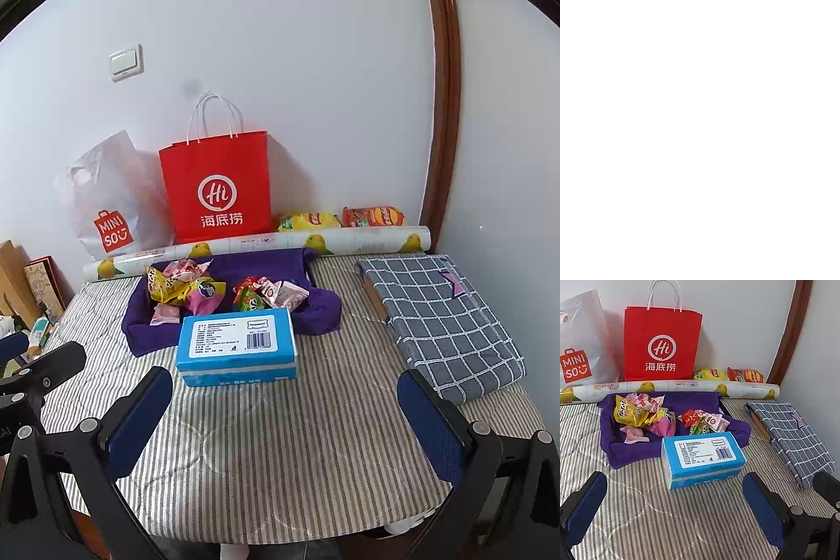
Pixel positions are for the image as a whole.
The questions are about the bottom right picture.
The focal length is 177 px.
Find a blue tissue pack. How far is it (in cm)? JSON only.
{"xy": [702, 457], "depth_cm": 32.2}
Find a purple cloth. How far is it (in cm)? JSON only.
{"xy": [632, 451], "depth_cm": 35.3}
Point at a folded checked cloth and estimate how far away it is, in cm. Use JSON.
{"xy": [793, 440], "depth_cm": 44.6}
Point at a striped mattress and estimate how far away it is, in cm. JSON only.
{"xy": [649, 526], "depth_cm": 26.6}
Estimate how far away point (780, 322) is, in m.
0.594
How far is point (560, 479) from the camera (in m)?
0.300
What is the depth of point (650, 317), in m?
0.426
